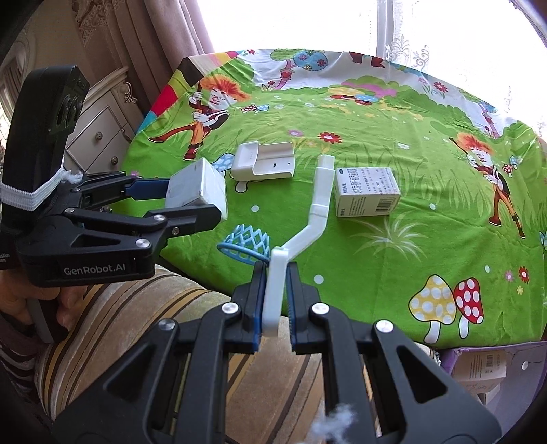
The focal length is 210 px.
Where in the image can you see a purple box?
(479, 365)

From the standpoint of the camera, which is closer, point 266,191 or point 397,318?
point 397,318

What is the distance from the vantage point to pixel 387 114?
1.155 feet

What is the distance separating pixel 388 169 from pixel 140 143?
40.6 centimetres

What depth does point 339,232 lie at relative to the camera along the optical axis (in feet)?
0.729

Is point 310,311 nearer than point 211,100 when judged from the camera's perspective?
Yes

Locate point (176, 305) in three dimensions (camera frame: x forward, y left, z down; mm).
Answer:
(143, 81, 75)

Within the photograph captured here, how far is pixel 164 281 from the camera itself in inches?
6.51

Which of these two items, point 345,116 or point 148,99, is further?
point 148,99

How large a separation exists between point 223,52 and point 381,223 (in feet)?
1.863

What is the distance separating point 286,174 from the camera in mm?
264

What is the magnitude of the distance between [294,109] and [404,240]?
0.321m

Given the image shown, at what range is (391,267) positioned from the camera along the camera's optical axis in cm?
19.0

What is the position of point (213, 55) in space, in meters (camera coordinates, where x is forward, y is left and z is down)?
(0.414, 0.165, -0.403)

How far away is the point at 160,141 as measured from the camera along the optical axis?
13.22 inches

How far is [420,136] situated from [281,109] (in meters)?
0.279

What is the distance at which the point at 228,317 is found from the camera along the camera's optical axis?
72 millimetres

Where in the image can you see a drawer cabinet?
(99, 133)

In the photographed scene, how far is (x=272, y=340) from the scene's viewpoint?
12.5cm
